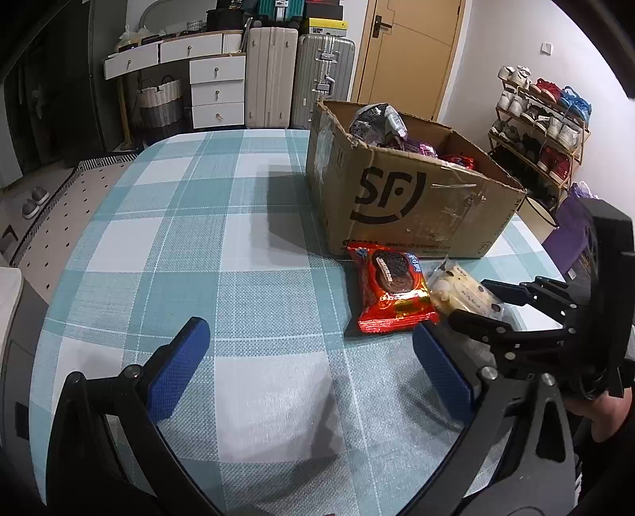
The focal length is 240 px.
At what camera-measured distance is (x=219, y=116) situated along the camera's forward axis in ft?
4.382

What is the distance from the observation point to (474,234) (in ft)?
0.684

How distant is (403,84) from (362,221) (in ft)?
7.513

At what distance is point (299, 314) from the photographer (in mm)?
178

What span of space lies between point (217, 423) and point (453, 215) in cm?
24.1

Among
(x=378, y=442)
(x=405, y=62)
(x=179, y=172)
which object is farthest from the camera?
(x=405, y=62)

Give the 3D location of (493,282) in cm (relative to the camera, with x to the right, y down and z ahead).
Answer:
(17.9, 3.2, 18.9)

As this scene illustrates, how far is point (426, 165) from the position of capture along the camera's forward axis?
15.4 centimetres

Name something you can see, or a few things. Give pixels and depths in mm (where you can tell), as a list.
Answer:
- cake packet [456, 290]: 186 mm
- box [417, 206]: 179 mm
- shoe rack [543, 131]
- checked tablecloth [222, 254]: 209 mm
- red packet [391, 290]: 168 mm

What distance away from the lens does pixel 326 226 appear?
217 millimetres

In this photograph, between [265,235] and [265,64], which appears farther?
[265,64]

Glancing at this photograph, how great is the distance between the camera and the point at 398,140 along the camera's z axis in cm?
17.8

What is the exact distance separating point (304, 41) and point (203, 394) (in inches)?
63.75

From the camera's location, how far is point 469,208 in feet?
0.602

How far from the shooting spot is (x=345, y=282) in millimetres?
204

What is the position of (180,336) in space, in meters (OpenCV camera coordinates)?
(-0.055, 0.037, 0.088)

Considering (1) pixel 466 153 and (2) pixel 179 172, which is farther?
(2) pixel 179 172

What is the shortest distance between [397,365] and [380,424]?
1.82 inches
